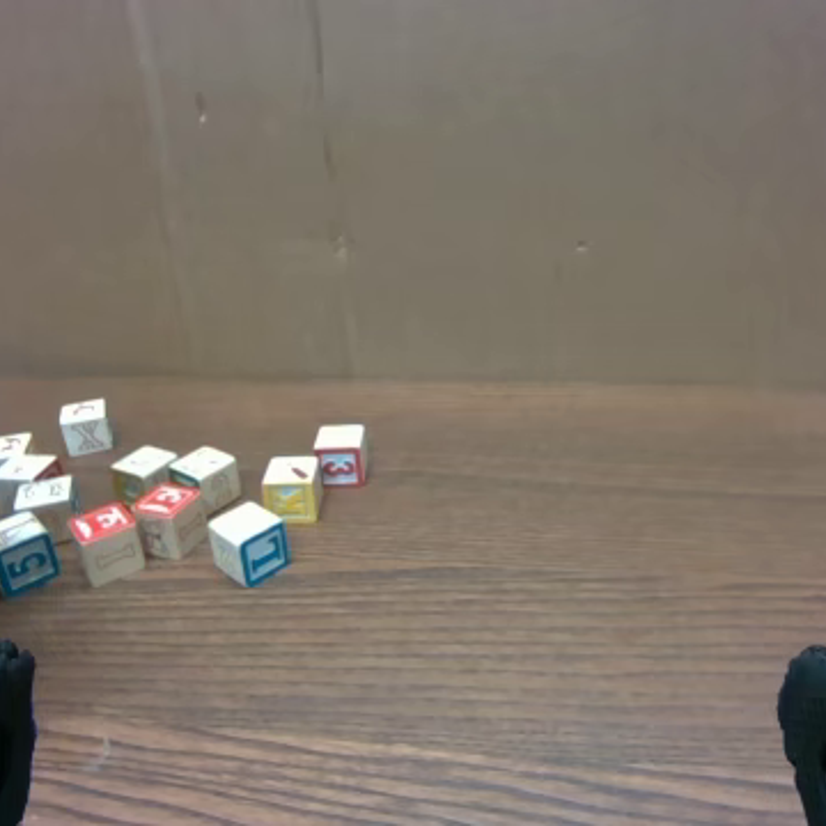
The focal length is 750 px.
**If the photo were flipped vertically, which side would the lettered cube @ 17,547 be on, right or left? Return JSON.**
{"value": "left"}

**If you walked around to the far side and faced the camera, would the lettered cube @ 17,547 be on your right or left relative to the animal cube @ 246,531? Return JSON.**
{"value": "right"}

